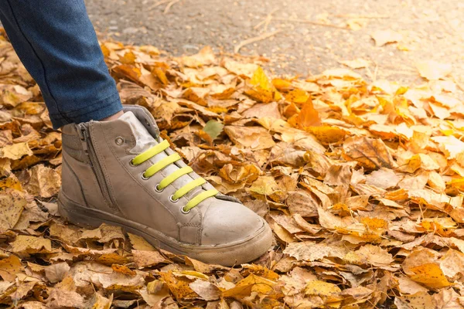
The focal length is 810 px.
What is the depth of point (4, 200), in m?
0.95
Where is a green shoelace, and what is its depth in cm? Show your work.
Pixel: (172, 175)
Opposite edges: (144, 151), (203, 200)
Size in pixels = √((203 − 144)² + (200 − 151)²) = 77 px
True size ≈ 8.8 cm
Distance from the camera = focal length × true size ÷ size in pixels = 810 × 8.8 ÷ 77 = 92.6 cm
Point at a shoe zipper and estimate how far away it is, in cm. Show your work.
Pixel: (95, 164)
Opposite edges: (80, 123), (114, 209)
Size in pixels = √((114 − 80)² + (209 − 123)²) = 92 px
True size ≈ 10.6 cm
Distance from the camera = focal length × true size ÷ size in pixels = 810 × 10.6 ÷ 92 = 93.3 cm
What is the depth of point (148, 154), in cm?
92.2
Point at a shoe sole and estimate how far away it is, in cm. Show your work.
Pixel: (169, 243)
Opposite edges: (59, 212), (262, 254)
Size in pixels = √((262 − 59)² + (254 − 212)²) = 207 px
True size ≈ 23.2 cm
Distance from the camera = focal length × true size ÷ size in pixels = 810 × 23.2 ÷ 207 = 90.8 cm
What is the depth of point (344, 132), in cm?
113.1
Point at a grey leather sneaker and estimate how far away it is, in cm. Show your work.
Pixel: (152, 192)
Opposite edges: (63, 143), (264, 252)
Size in pixels = √((264 − 63)² + (252 − 143)²) = 229 px
True size ≈ 26.0 cm
Distance from the camera = focal length × true size ÷ size in pixels = 810 × 26.0 ÷ 229 = 92.0 cm
